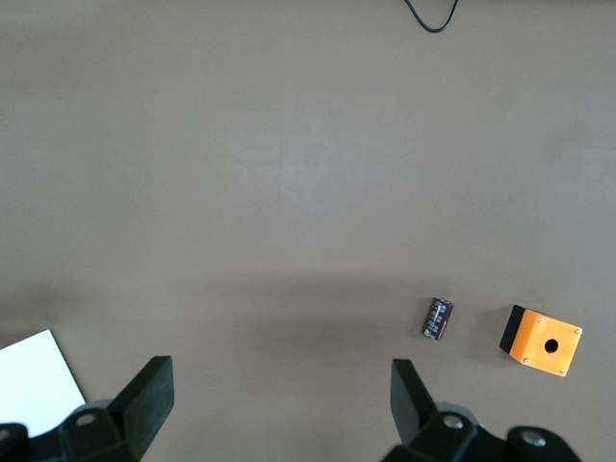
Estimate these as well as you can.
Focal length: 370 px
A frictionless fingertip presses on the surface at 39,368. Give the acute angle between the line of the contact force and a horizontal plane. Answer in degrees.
1°
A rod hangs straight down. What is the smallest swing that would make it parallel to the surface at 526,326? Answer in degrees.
0°
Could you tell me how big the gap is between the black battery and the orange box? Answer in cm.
10 centimetres
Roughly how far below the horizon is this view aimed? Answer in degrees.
86°
